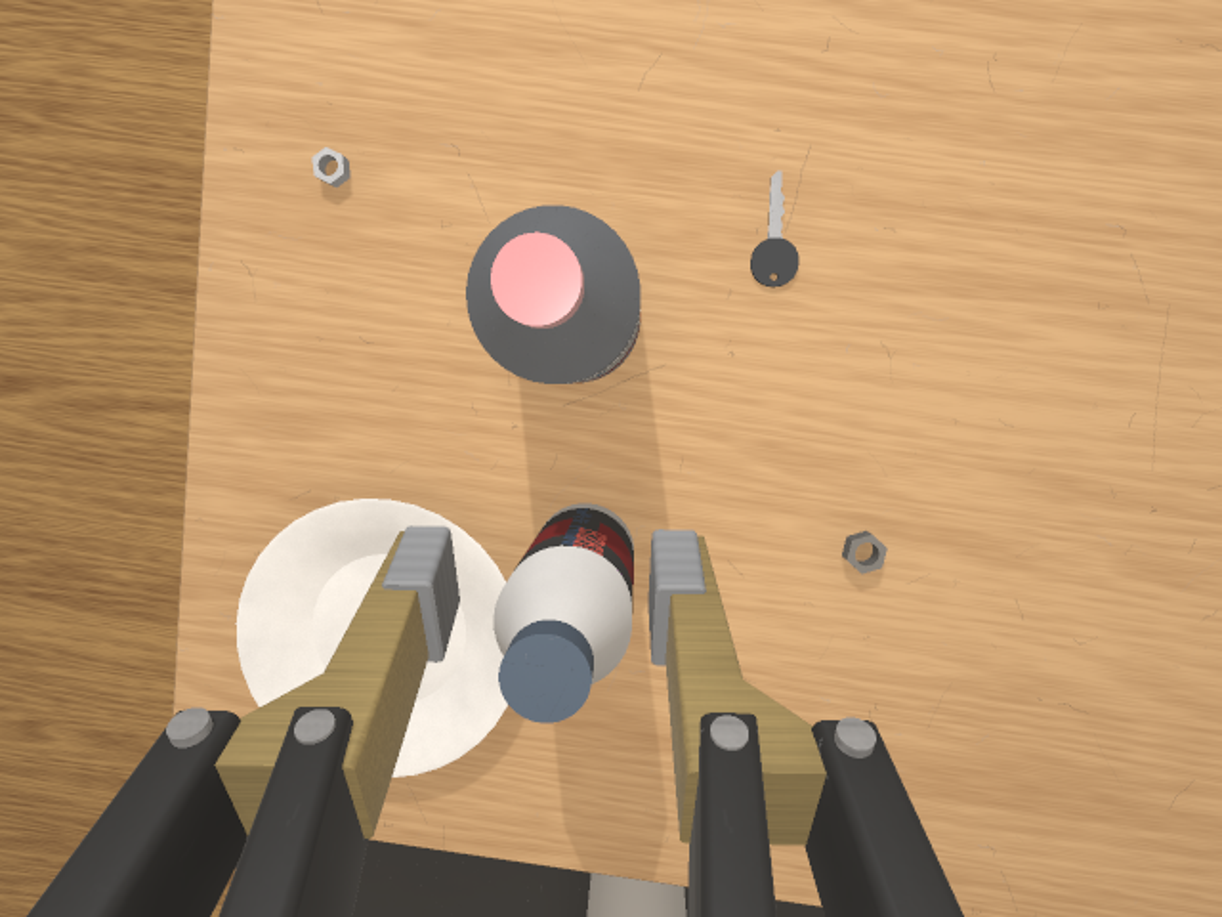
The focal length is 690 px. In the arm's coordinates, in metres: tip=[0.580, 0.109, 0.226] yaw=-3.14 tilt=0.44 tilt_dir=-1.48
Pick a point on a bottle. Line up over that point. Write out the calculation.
Bottle: at (566, 612)
Going straight down, the gripper lands at: (611, 440)
Offset right in the picture ~ -0.009 m
Offset up in the picture ~ -0.048 m
Picture right, in the arm's axes = (cos(yaw), sin(yaw)) = (cos(-3.14), sin(-3.14)) = (-1.000, -0.002)
Picture up, in the arm's axes = (-sin(yaw), cos(yaw)) = (0.002, -1.000)
Move = offset right * picture right + offset up * picture up = -0.009 * (-1.000, -0.002) + (-0.048) * (0.002, -1.000) = (0.009, 0.048) m
Goal = tip + move = (0.580, 0.109) + (0.009, 0.048) = (0.589, 0.157) m
Distance to move = sqrt(0.009**2 + 0.048**2) = 0.049 m
Lined up already (within 0.02 m)? 0.049 >= 0.02, so no
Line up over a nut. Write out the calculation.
Nut: at (867, 562)
Going straight down, the gripper lands at: (611, 440)
Offset right in the picture ~ 0.141 m
Offset up in the picture ~ -0.064 m
Picture right, in the arm's axes = (cos(yaw), sin(yaw)) = (cos(-3.14), sin(-3.14)) = (-1.000, -0.002)
Picture up, in the arm's axes = (-sin(yaw), cos(yaw)) = (0.002, -1.000)
Move = offset right * picture right + offset up * picture up = 0.141 * (-1.000, -0.002) + (-0.064) * (0.002, -1.000) = (-0.141, 0.064) m
Goal = tip + move = (0.580, 0.109) + (-0.141, 0.064) = (0.439, 0.173) m
Distance to move = sqrt((-0.141)**2 + 0.064**2) = 0.155 m
Lined up already (within 0.02 m)? 0.155 >= 0.02, so no
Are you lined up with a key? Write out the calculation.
Key: at (774, 247)
Going straight down, the gripper lands at: (611, 440)
Offset right in the picture ~ 0.084 m
Offset up in the picture ~ 0.103 m
Picture right, in the arm's axes = (cos(yaw), sin(yaw)) = (cos(-3.14), sin(-3.14)) = (-1.000, -0.002)
Picture up, in the arm's axes = (-sin(yaw), cos(yaw)) = (0.002, -1.000)
Move = offset right * picture right + offset up * picture up = 0.084 * (-1.000, -0.002) + 0.103 * (0.002, -1.000) = (-0.084, -0.103) m
Goal = tip + move = (0.580, 0.109) + (-0.084, -0.103) = (0.496, 0.006) m
Distance to move = sqrt((-0.084)**2 + (-0.103)**2) = 0.133 m
Lined up (within 0.02 m)? 0.133 >= 0.02, so no
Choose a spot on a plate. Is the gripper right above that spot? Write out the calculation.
Plate: at (323, 598)
Going straight down, the gripper lands at: (611, 440)
Offset right in the picture ~ -0.161 m
Offset up in the picture ~ -0.093 m
Picture right, in the arm's axes = (cos(yaw), sin(yaw)) = (cos(-3.14), sin(-3.14)) = (-1.000, -0.002)
Picture up, in the arm's axes = (-sin(yaw), cos(yaw)) = (0.002, -1.000)
Move = offset right * picture right + offset up * picture up = -0.161 * (-1.000, -0.002) + (-0.093) * (0.002, -1.000) = (0.161, 0.093) m
Goal = tip + move = (0.580, 0.109) + (0.161, 0.093) = (0.741, 0.202) m
Distance to move = sqrt(0.161**2 + 0.093**2) = 0.186 m
Lined up (within 0.02 m)? 0.186 >= 0.02, so no
